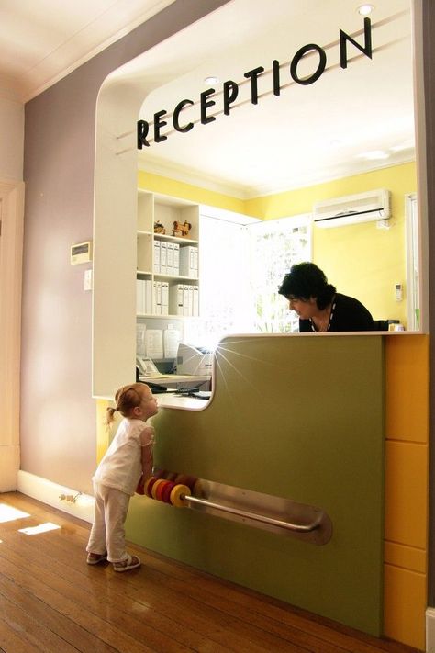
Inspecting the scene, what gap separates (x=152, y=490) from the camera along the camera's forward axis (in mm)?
2520

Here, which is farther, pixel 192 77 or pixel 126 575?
pixel 192 77

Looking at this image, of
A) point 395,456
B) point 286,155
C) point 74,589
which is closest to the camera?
point 395,456

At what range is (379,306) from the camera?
201 inches

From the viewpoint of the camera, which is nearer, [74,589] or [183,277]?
[74,589]

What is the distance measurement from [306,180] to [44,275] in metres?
3.10

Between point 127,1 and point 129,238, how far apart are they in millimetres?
1231

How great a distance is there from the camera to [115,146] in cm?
321

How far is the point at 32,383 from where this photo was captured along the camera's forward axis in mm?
3754

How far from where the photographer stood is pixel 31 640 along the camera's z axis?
186cm

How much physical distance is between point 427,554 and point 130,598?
1.14 m

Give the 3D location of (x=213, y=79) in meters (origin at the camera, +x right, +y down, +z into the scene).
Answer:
(-0.03, -1.66, 3.72)

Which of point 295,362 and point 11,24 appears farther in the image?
point 11,24

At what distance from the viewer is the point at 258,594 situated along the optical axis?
2.22 m

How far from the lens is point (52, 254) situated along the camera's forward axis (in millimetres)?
3590

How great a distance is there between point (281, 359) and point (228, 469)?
1.82 ft

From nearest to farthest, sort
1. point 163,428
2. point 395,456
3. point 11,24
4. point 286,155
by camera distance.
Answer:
point 395,456 < point 163,428 < point 11,24 < point 286,155

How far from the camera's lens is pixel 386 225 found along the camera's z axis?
5031mm

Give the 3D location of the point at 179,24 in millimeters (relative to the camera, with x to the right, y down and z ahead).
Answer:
(-188, -1494, 2740)

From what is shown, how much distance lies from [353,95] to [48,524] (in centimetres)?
342

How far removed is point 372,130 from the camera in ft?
14.8

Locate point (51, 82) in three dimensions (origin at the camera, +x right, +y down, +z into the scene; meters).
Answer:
(-1.10, -1.62, 3.69)

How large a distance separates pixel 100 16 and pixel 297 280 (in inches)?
73.9
